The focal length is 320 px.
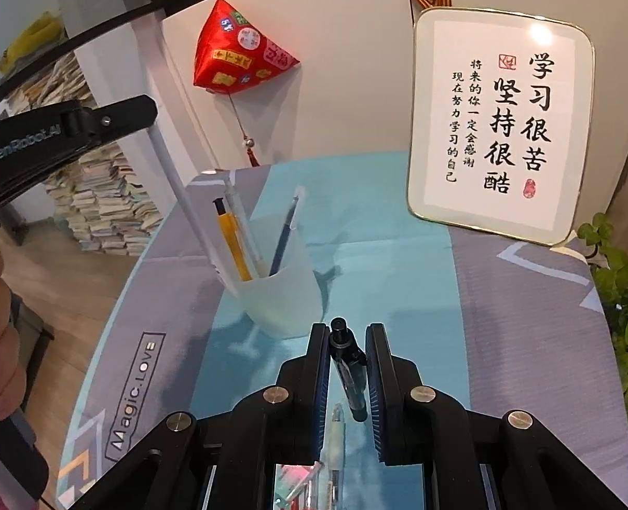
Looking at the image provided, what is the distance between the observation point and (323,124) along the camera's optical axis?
0.657 metres

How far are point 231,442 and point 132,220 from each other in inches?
51.62

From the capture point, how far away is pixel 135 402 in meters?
0.283

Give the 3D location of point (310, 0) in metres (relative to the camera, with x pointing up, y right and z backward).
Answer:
(0.461, -0.020, -0.446)

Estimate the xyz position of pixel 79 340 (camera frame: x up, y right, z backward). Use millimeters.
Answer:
(-372, -1050, -1099)

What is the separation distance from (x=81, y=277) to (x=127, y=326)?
1.430 meters

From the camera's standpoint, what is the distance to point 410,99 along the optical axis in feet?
1.852

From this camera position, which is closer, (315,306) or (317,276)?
(315,306)

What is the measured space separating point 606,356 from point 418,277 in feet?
0.686

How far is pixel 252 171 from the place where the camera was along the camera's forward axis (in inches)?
20.14

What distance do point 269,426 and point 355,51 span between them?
61.8 centimetres

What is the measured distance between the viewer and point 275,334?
11.50 inches

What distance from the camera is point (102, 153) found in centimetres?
89.6

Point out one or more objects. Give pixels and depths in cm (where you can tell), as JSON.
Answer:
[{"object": "clear pen", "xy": [335, 472]}, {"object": "blue pen", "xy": [286, 234], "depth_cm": 25.7}, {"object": "black pen", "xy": [347, 363], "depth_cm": 11.9}, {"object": "yellow pen", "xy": [233, 244], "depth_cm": 26.2}]

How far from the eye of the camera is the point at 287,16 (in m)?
0.477

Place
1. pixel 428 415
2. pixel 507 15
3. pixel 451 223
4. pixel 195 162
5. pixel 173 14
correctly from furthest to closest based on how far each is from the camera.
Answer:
pixel 195 162 > pixel 173 14 > pixel 451 223 > pixel 507 15 > pixel 428 415

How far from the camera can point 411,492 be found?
179mm

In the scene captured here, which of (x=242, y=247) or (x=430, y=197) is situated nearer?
(x=242, y=247)
